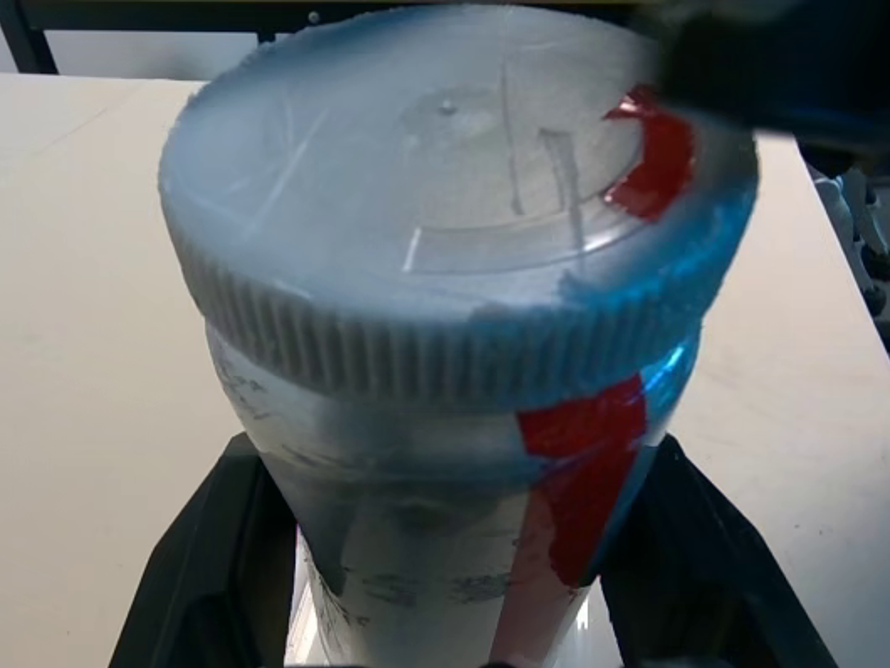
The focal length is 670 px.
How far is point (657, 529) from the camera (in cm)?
8.4
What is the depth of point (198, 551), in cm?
8.4
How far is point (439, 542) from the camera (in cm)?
7.7
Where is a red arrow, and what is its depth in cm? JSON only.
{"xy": [652, 185], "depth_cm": 5.9}
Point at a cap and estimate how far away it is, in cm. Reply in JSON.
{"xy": [432, 205], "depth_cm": 5.9}
